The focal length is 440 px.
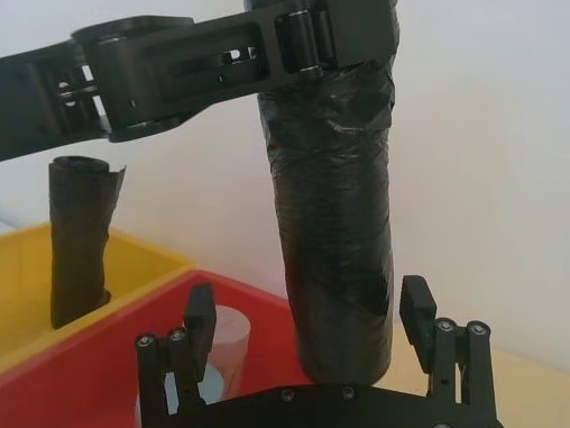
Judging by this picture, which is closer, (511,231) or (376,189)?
(376,189)

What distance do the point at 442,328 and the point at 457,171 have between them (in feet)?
0.77

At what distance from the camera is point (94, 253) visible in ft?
1.28

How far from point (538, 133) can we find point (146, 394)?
0.32 m

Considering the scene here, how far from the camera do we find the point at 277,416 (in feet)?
0.36

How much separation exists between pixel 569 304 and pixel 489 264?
0.07 meters

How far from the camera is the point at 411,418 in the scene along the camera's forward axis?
0.11 meters

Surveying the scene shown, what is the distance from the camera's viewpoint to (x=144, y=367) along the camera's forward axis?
0.14 metres

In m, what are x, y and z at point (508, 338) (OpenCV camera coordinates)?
(0.189, 0.105, 0.369)

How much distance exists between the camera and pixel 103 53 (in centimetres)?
9.4

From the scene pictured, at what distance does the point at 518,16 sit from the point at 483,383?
0.28m

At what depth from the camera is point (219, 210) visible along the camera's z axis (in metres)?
0.46

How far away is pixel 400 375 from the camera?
0.38m

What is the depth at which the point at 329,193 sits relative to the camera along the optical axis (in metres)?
0.14

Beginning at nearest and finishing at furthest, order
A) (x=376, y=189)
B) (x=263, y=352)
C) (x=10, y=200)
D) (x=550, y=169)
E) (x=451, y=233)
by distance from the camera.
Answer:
(x=376, y=189) < (x=550, y=169) < (x=451, y=233) < (x=263, y=352) < (x=10, y=200)

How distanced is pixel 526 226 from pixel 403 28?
0.18 meters

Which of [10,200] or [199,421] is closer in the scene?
[199,421]

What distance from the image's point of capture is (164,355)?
14.5 centimetres

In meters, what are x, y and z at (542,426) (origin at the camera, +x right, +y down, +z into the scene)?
(0.204, 0.168, 0.345)

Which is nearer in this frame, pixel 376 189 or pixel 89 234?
pixel 376 189

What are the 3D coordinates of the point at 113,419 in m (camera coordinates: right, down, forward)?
(-0.127, 0.152, 0.327)

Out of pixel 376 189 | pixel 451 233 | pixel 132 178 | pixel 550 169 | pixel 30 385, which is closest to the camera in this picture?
pixel 376 189

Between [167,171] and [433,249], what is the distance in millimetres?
286
